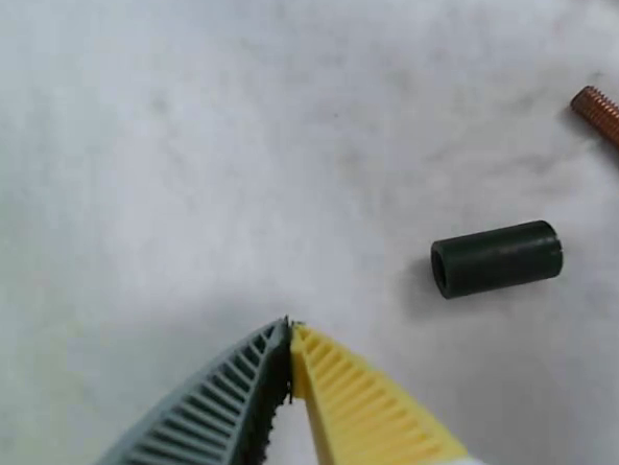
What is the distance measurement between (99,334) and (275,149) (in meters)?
0.084

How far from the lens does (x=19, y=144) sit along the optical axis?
172mm

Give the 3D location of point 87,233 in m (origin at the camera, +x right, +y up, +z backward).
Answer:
(-0.075, 0.000, -0.162)

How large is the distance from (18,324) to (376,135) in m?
0.134

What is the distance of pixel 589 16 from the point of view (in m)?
0.172

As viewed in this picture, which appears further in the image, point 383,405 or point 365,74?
point 365,74

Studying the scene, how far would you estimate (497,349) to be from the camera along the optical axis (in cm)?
14.3

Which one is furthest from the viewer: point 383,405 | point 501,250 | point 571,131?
point 571,131

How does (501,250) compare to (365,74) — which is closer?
(501,250)

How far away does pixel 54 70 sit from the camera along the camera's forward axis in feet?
0.590

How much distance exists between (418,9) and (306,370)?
0.140 metres

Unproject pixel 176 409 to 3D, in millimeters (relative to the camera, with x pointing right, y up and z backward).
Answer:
(-26, -34, -92)

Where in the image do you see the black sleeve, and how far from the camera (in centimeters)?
[497, 258], 13.6 centimeters

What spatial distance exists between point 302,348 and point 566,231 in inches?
3.80

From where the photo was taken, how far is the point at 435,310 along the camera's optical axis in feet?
0.483

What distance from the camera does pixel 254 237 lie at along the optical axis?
0.158 m

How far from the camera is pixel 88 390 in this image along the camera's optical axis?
0.148 meters

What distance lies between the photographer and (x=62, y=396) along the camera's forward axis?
5.81 inches
